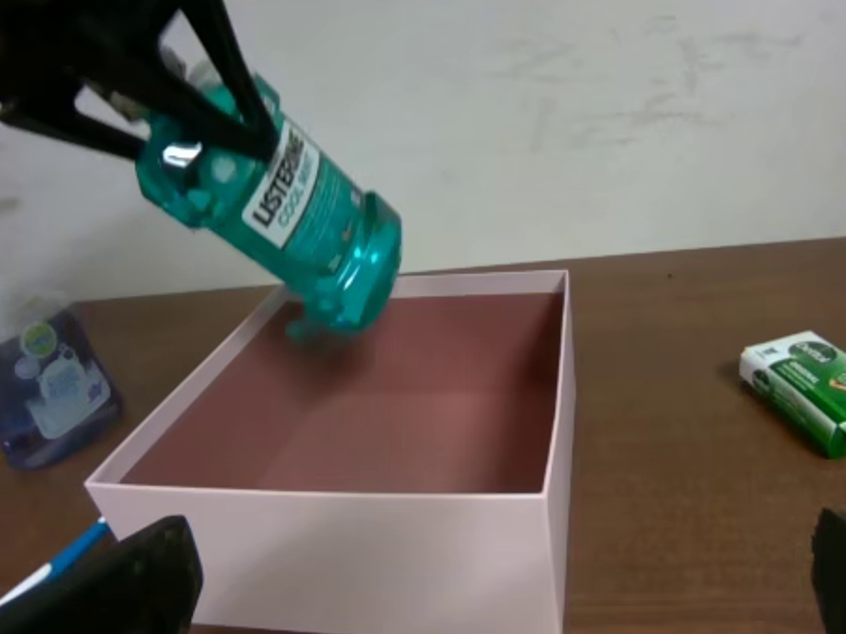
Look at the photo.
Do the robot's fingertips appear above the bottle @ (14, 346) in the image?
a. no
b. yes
a
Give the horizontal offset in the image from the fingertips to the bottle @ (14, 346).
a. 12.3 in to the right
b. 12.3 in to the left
b
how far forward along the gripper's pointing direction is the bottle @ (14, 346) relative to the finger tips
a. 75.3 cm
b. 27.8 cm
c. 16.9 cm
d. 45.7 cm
b
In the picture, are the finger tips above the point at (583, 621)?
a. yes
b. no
a
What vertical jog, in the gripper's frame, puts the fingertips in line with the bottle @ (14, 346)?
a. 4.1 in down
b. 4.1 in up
a
